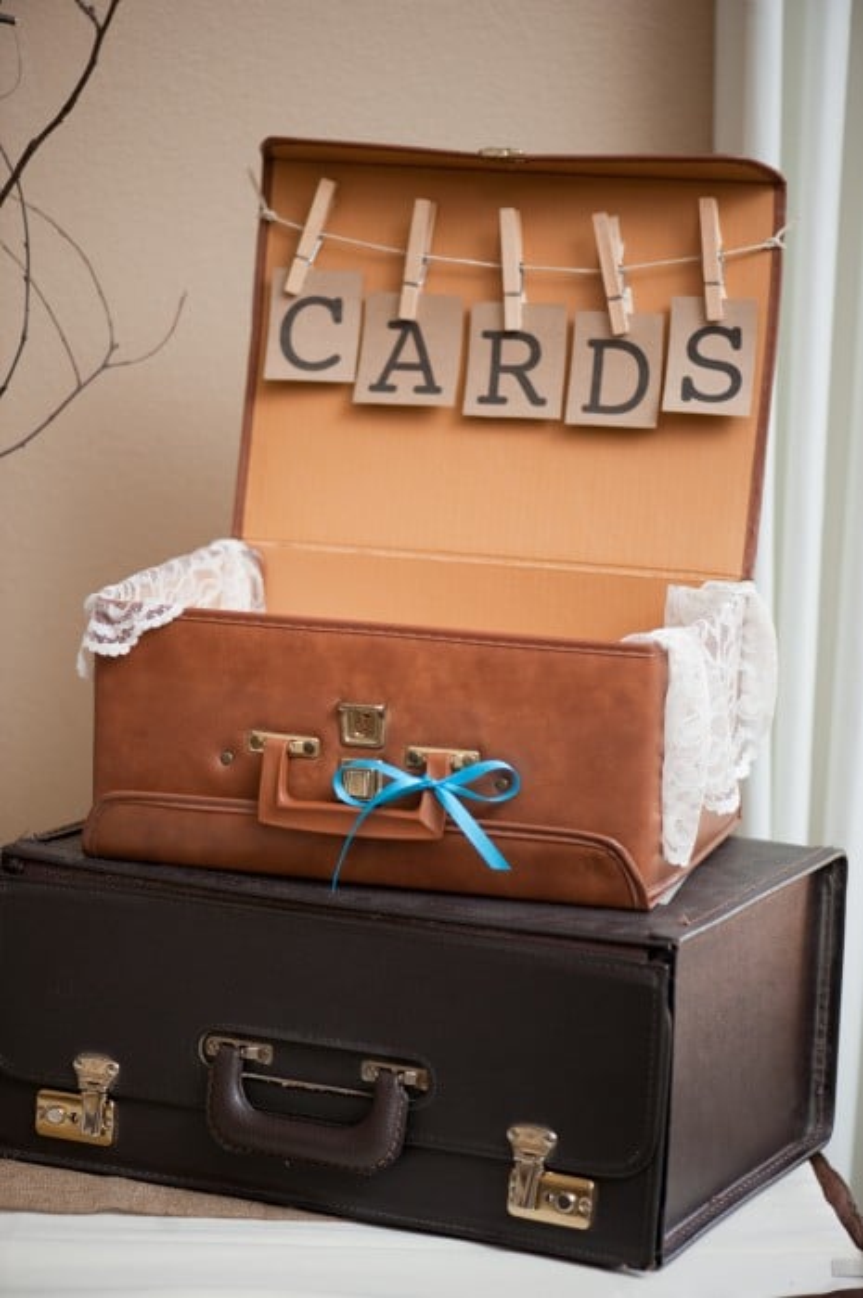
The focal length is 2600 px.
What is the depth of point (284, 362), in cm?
164.7
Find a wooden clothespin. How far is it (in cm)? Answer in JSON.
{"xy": [416, 256], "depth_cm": 164.8}
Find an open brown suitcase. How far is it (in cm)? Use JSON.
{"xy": [468, 536], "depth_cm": 164.5}
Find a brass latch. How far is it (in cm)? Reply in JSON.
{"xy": [546, 1185], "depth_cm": 135.8}
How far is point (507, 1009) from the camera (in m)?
1.360
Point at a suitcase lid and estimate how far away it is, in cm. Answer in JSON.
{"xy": [509, 473], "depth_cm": 164.1}
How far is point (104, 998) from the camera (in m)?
1.441
